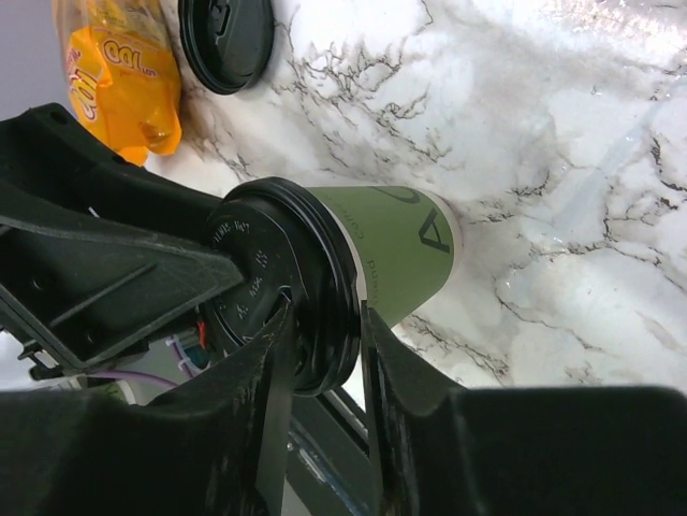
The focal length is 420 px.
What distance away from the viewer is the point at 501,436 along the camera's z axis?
31mm

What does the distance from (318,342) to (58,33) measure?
15.24 inches

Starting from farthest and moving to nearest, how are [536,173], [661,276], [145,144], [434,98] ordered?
[145,144]
[434,98]
[536,173]
[661,276]

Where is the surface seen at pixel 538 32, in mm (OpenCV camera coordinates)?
(84, -99, 182)

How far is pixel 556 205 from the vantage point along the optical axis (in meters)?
0.194

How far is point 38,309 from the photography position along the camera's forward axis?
0.163 meters

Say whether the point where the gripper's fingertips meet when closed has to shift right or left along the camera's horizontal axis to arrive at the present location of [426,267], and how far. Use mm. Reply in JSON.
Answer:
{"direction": "right", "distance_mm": 44}

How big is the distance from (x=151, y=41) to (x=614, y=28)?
34.0 centimetres

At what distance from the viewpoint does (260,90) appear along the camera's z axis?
315 mm

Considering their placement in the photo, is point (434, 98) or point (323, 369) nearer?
point (323, 369)

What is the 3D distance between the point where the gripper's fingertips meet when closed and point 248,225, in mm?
46

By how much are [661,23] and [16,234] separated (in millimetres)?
254

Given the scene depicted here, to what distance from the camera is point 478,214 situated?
221 mm

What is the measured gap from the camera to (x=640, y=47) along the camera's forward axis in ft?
0.525

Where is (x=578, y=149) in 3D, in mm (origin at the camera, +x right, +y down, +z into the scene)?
(101, -48, 182)

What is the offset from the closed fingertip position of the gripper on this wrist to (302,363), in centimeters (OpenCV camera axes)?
(-1.0, 1.9, 0.7)

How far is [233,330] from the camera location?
0.180m

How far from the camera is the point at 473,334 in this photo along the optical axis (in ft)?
0.785

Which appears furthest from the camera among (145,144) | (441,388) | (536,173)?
(145,144)

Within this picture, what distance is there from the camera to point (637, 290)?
180 millimetres

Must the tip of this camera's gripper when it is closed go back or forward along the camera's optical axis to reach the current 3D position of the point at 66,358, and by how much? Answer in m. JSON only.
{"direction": "forward", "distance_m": 0.021}

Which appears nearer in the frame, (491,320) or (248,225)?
(248,225)

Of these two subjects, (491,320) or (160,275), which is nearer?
(160,275)

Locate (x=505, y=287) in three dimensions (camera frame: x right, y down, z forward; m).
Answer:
(0.083, 0.014, 0.220)

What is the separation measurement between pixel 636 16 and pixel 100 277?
0.232 metres

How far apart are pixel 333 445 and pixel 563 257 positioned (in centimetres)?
25.4

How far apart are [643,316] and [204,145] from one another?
35.3 cm
